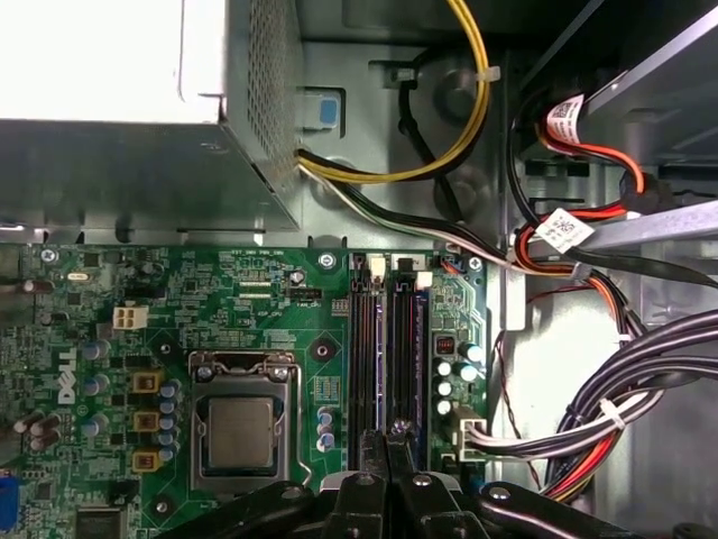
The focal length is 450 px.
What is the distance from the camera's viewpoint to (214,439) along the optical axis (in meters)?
0.206

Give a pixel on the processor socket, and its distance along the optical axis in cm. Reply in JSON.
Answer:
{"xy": [241, 432], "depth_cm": 20.7}

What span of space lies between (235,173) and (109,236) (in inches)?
5.76

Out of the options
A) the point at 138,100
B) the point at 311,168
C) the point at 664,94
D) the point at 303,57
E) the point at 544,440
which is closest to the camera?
the point at 138,100

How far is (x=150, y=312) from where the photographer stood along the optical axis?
8.36 inches

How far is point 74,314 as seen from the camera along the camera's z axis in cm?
21.1

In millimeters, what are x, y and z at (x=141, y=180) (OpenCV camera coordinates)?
(-57, -25, 118)

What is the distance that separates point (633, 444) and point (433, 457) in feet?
0.382

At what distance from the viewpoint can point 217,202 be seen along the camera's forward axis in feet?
0.485

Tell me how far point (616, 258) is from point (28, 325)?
0.255 metres

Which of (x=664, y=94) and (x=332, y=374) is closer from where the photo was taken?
(x=664, y=94)

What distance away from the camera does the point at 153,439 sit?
21.0cm

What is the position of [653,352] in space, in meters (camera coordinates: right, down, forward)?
(0.109, 0.028, 0.162)

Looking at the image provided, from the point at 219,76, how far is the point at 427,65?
7.25 inches

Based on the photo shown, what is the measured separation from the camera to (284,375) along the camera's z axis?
21.2 cm

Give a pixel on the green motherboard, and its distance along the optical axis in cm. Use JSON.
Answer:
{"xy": [135, 281], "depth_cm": 21.2}

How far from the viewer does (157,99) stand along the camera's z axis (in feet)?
0.245

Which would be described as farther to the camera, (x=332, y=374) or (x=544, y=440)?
(x=332, y=374)

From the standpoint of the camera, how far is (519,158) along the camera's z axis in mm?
226
